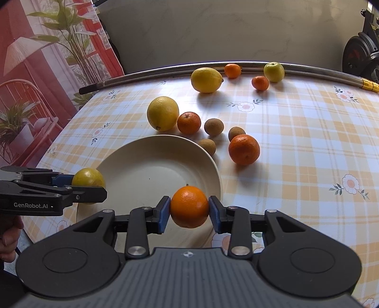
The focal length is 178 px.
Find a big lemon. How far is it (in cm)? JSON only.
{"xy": [163, 113], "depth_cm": 26.8}
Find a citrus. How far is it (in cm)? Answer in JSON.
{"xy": [88, 178], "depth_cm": 18.9}
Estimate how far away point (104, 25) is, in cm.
120.4
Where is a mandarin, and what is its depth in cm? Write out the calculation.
Location: (189, 122)
Edges: (177, 123), (201, 123)
Span in pixels = 201 - 177 = 24 px
Real span ≈ 3.7 cm
Depth = focal length · real span / span in pixels = 178 · 3.7 / 24 = 27.4 cm
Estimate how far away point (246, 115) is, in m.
0.28
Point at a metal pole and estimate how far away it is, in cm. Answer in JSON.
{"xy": [166, 72], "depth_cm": 45.2}
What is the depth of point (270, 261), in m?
0.05
